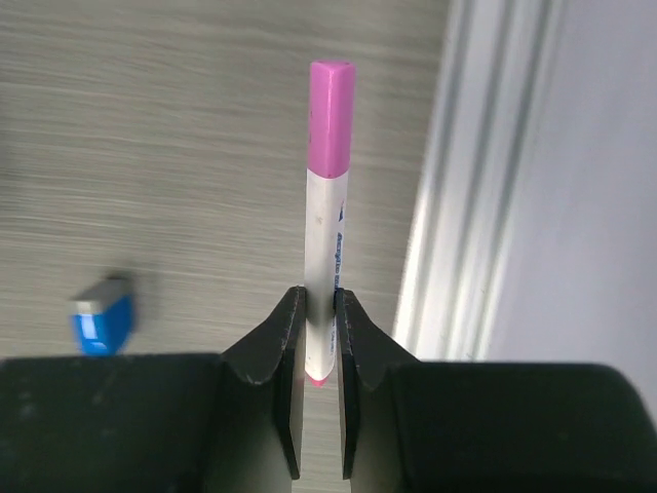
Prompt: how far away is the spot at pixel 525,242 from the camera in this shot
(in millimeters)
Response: 314 mm

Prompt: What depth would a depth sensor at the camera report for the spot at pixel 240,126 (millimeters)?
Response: 288 mm

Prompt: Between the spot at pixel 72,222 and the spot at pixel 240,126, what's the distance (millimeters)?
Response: 151 mm

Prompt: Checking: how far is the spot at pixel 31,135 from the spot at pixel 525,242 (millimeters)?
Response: 380 mm

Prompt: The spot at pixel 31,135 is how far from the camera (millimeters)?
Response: 290 mm

